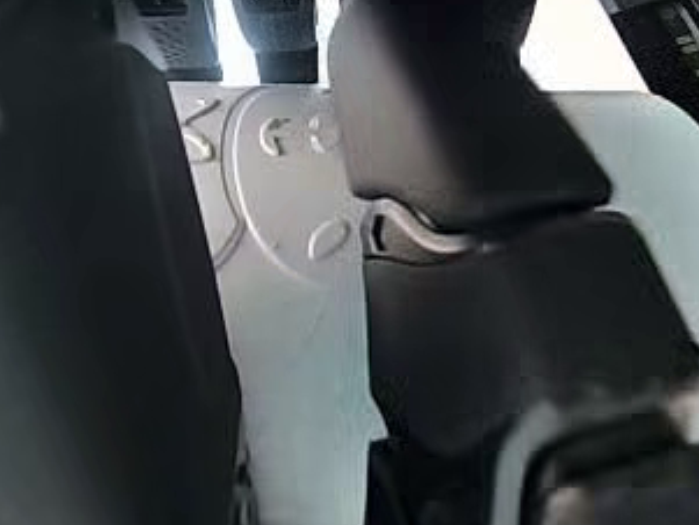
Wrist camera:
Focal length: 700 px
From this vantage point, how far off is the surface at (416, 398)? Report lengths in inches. The z-distance from the camera to the surface at (416, 398) is 3.1 in.
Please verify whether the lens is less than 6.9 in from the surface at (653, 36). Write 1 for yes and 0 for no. 0
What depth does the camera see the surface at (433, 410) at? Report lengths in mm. The range from the camera to the surface at (433, 410) is 76 mm.
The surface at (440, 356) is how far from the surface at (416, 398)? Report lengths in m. Measured point to point, the surface at (416, 398) and the surface at (440, 356) are 0.007 m apart.
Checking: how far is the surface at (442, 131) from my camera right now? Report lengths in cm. From the lens, the surface at (442, 131) is about 7.4 cm away.
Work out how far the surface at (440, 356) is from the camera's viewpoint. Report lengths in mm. The z-distance from the camera to the surface at (440, 356) is 74 mm.
